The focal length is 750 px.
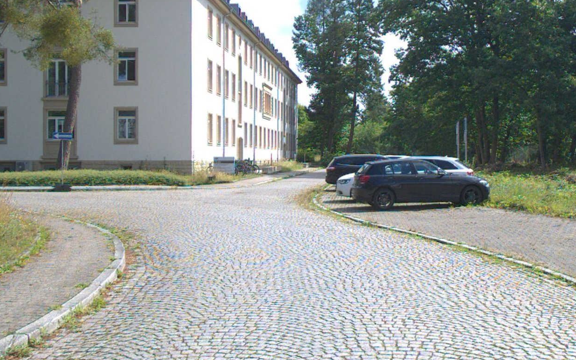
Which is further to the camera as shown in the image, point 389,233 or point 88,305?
point 389,233

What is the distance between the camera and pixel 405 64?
72.3 metres

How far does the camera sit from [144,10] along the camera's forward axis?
4771 cm

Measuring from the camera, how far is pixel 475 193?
2246 cm

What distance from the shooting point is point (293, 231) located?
1533cm

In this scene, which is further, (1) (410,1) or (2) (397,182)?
(1) (410,1)

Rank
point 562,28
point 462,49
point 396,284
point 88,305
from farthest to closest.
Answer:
point 462,49, point 562,28, point 396,284, point 88,305

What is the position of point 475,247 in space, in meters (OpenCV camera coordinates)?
(3.40, 1.17, 13.43)

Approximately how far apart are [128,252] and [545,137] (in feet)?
201

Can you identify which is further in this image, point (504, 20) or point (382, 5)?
point (382, 5)

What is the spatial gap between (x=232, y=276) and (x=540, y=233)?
25.8 feet

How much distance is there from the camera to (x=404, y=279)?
9.30 m

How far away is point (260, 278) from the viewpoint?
31.4 feet

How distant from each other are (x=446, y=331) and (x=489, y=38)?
66.6 metres

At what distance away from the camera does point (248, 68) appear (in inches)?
2712

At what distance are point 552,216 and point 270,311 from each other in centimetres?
1305

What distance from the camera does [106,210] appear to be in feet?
72.5

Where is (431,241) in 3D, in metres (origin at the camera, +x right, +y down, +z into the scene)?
(2.68, 1.09, 13.84)

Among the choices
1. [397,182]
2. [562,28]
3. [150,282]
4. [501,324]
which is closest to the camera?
[501,324]

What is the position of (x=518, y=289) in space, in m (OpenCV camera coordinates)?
(2.70, 1.22, 8.64)

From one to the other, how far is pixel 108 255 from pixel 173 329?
4.80 m

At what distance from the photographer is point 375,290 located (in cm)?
859

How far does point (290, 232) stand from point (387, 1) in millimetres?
58940
